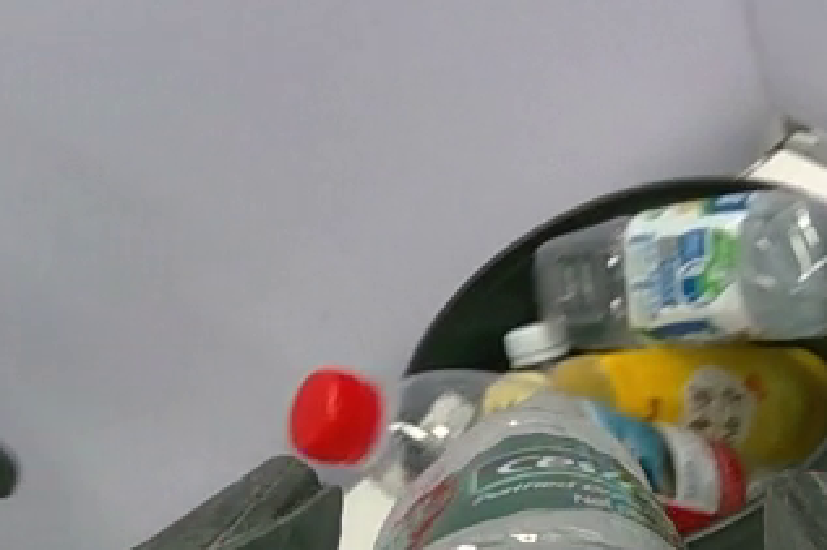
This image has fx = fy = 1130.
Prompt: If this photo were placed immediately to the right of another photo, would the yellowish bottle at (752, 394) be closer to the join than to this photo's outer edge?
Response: No

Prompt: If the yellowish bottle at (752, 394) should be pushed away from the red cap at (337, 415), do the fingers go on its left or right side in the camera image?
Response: Left

